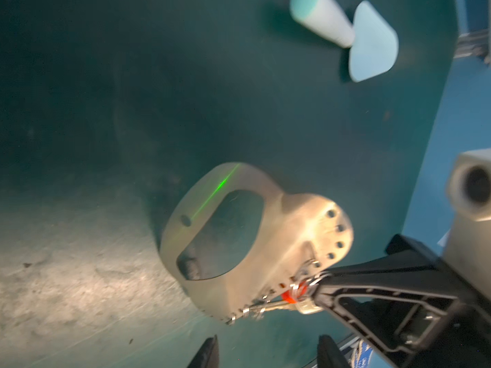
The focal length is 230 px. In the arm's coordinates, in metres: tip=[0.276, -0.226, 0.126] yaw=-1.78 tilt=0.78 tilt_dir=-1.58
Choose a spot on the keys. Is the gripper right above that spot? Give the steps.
Keys: pixel (294, 295)
Where the gripper would land: (157, 249)
Offset right in the image ≈ 0.042 m
Offset up in the image ≈ -0.009 m
Image right, in the arm's axes = (cos(yaw), sin(yaw)) = (cos(-1.78), sin(-1.78)) = (-0.208, -0.978)
Image up, in the arm's axes = (-sin(yaw), cos(yaw)) = (0.978, -0.208)
Move = offset right · image right + offset up · image up = 0.042 · (-0.208, -0.978) + (-0.009) · (0.978, -0.208) = (-0.018, -0.039) m
New position = tip + move = (0.276, -0.226) + (-0.018, -0.039) = (0.258, -0.265) m
Distance to move = √((-0.018)² + (-0.039)²) = 0.043 m
Lined up (within 0.02 m)? 0.043 ≥ 0.02, so no
